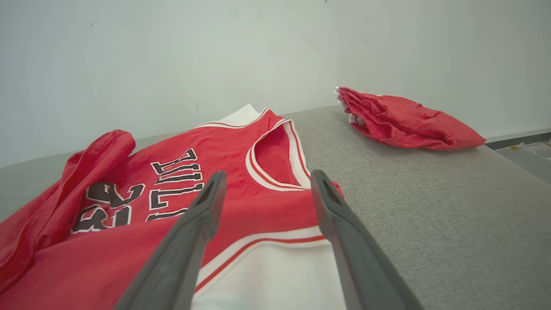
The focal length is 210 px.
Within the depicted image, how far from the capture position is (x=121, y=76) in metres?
0.54

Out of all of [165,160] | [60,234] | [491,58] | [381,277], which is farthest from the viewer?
[491,58]

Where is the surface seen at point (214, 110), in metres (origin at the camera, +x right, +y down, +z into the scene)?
(-0.174, -0.127, 0.610)

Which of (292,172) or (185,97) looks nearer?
(292,172)

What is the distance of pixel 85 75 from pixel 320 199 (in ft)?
2.34

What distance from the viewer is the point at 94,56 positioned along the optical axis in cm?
51.3

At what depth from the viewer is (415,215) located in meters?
0.20

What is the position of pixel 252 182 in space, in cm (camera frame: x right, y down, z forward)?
(-2.5, 3.2, 24.1)

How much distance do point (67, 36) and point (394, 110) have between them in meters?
0.73

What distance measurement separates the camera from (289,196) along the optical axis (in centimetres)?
17.8

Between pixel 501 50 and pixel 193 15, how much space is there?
0.86m

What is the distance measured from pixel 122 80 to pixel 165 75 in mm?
118

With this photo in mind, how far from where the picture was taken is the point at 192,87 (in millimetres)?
572

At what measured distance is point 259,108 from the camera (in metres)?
0.62

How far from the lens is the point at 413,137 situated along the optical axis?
0.27 metres

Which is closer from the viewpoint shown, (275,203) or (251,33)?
(275,203)

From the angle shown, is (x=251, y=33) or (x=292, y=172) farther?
(x=251, y=33)

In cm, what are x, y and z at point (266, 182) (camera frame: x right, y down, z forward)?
(-0.9, 3.2, 23.8)

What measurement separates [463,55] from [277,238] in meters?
0.75

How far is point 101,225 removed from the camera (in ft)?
0.69

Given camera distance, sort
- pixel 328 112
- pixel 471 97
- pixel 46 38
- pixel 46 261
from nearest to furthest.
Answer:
pixel 46 261, pixel 328 112, pixel 46 38, pixel 471 97

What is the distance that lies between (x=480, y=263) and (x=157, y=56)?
677mm

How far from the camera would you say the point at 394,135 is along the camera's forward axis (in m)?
0.25
